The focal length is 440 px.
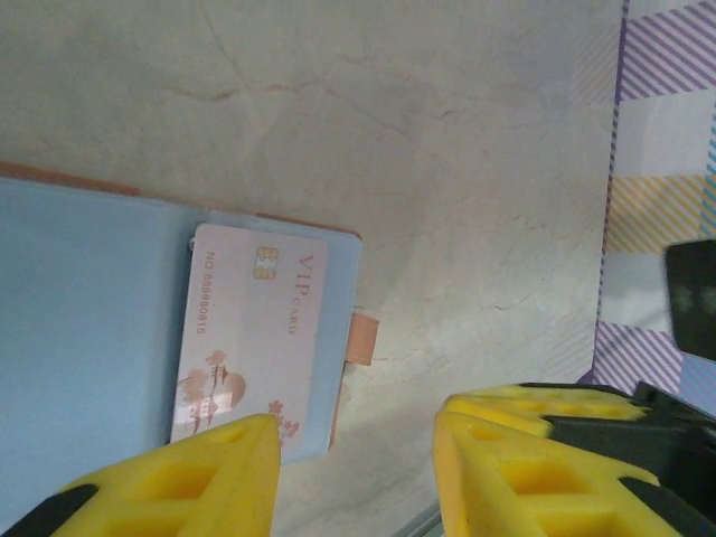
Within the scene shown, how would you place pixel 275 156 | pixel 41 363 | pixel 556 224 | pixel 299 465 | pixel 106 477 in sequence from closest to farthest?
pixel 106 477
pixel 41 363
pixel 275 156
pixel 299 465
pixel 556 224

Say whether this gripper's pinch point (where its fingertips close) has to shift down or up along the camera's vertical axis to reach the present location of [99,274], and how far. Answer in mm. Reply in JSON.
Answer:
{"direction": "up", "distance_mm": 34}

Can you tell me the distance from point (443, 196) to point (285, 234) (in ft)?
0.414

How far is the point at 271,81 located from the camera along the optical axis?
0.169 m

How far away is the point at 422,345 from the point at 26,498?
7.58 inches

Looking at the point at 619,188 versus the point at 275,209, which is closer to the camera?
the point at 275,209

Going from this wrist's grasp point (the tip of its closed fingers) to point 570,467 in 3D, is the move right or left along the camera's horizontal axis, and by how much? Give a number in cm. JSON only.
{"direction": "right", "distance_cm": 3.3}

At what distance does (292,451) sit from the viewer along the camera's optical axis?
175 millimetres

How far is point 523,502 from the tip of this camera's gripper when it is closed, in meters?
0.041

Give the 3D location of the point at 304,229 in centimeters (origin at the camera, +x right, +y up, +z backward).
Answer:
(-1.8, 1.5, -16.8)

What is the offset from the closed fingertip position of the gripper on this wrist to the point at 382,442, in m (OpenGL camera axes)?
(0.016, -0.061, -0.151)

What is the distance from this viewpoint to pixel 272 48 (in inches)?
6.60

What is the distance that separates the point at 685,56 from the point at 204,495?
23.93 inches

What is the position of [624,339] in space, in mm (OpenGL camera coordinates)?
(330, -84, -526)

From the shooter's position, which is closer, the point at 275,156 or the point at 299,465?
the point at 275,156

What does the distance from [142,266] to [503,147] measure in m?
0.252

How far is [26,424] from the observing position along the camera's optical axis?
117 millimetres

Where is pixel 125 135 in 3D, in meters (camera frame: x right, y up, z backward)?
(-0.070, 0.042, -0.135)

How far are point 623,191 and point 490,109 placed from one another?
32.7 cm

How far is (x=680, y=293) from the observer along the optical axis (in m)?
0.159

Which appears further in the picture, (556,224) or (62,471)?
(556,224)

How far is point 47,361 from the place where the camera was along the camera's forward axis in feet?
0.389

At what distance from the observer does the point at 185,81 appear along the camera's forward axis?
146mm

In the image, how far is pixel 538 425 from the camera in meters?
0.131

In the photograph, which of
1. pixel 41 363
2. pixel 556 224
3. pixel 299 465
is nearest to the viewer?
pixel 41 363

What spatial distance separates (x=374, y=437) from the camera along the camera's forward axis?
0.782 ft

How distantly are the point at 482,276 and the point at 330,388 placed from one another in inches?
6.21
